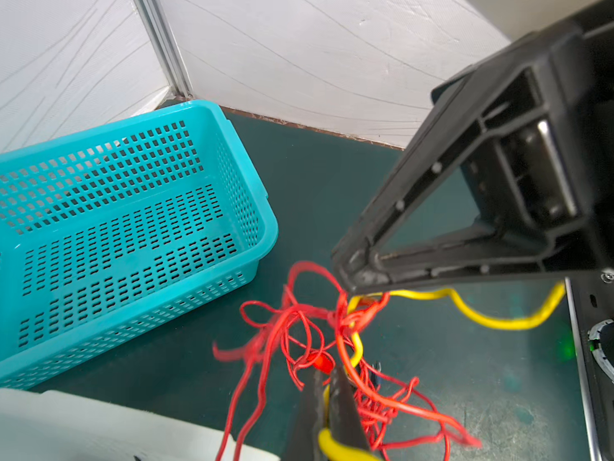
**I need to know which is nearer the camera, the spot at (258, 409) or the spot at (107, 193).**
The spot at (258, 409)

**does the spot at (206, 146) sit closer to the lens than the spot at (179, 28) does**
Yes

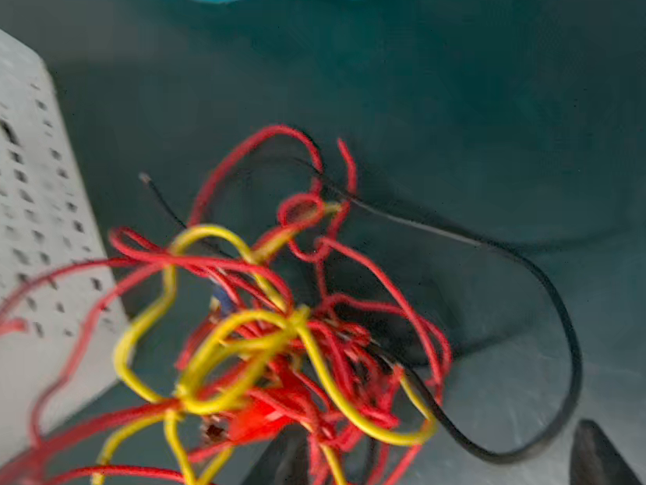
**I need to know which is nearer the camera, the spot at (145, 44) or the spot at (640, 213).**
The spot at (640, 213)

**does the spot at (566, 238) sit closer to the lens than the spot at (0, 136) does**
Yes

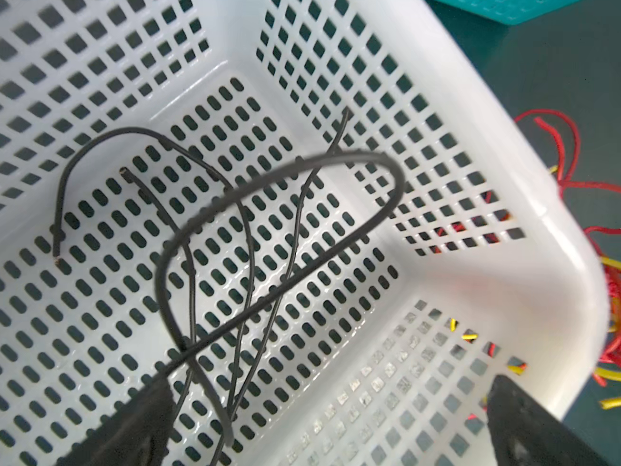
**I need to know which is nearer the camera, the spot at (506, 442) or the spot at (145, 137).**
The spot at (506, 442)

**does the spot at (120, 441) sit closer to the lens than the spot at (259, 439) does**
Yes

